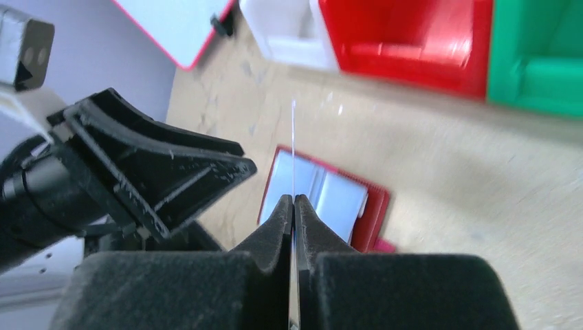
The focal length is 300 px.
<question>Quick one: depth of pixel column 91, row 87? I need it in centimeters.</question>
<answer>60.1 centimeters</answer>
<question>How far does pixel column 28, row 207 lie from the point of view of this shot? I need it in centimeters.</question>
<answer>18.8 centimeters</answer>
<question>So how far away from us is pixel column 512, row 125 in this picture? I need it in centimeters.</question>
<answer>19.1 centimeters</answer>
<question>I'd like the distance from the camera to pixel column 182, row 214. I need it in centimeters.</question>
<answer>22.3 centimeters</answer>
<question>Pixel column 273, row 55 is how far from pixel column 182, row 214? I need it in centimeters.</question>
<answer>20.0 centimeters</answer>
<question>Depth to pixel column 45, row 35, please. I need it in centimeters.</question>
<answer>18.0 centimeters</answer>
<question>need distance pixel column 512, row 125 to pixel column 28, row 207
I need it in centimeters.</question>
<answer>31.5 centimeters</answer>
